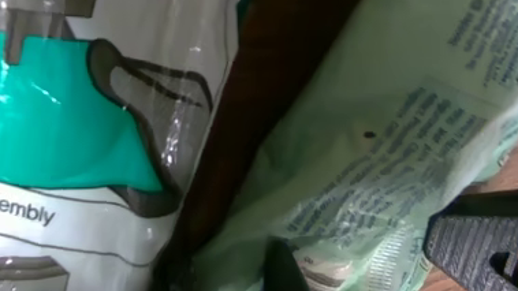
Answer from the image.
> do i go right to grab the teal-and-white printed bag at (6, 99)?
nope
> In the end effector frame, what up/down move lines me up with the teal-and-white printed bag at (6, 99)?
up by 5 centimeters
> If I'm looking through this camera, how far away is the teal-and-white printed bag at (6, 99)?
around 6 centimeters
